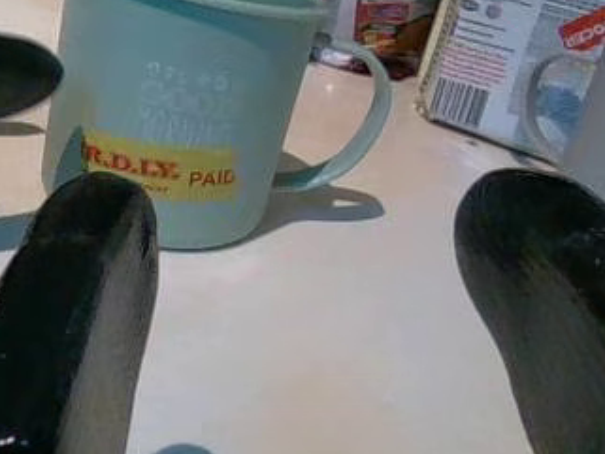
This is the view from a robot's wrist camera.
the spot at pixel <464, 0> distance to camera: 16.5 in.
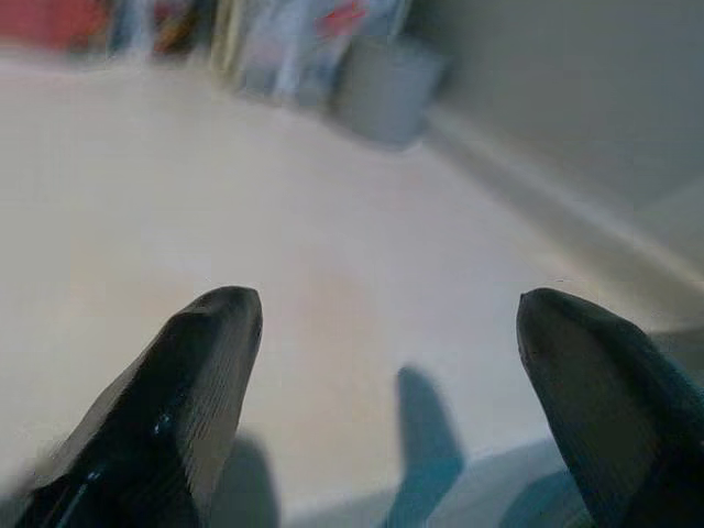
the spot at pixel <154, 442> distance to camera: 2.2 in.
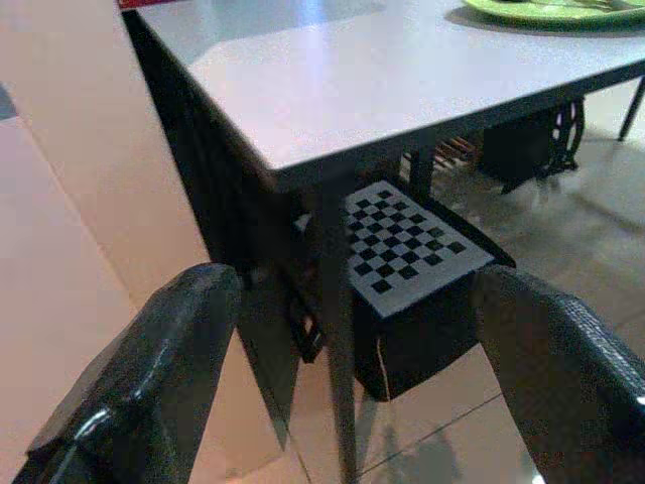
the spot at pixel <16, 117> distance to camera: 14.0 in.
